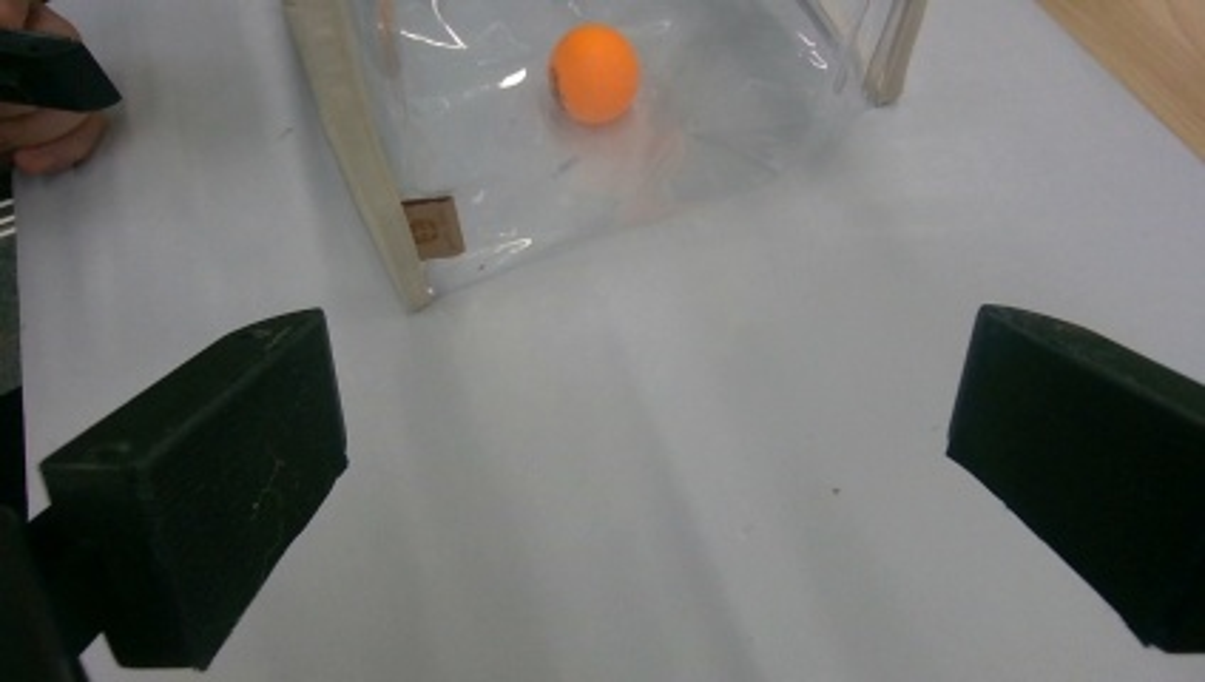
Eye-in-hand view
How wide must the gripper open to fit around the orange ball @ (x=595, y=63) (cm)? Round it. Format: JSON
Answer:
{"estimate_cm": 4}
